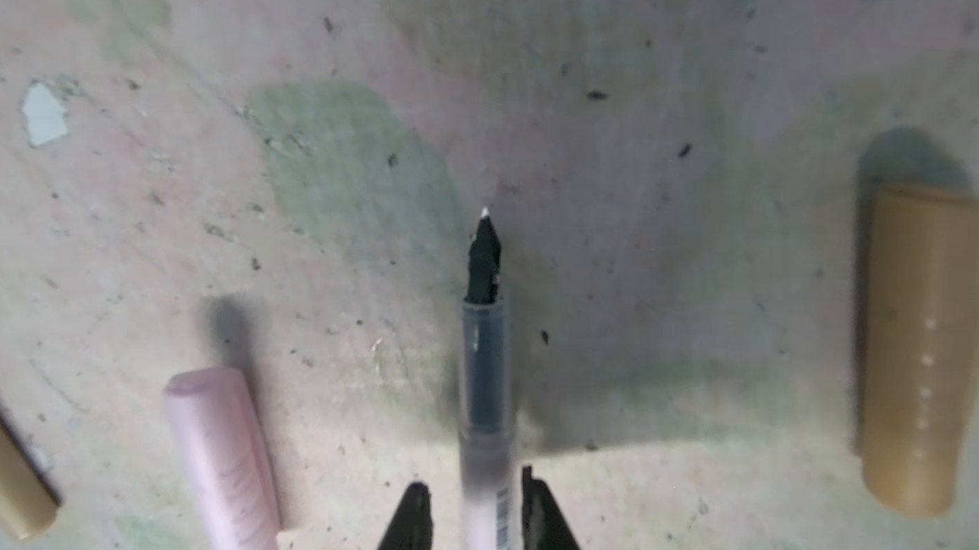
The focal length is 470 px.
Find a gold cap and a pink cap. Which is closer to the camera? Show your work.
Gold cap: pixel (923, 352), depth ≈ 7.6 cm
Pink cap: pixel (226, 479), depth ≈ 9.8 cm
Depths: 7.6 < 9.8
Answer: gold cap
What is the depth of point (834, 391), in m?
0.092
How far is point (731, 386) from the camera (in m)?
0.094
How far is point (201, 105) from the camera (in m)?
0.088
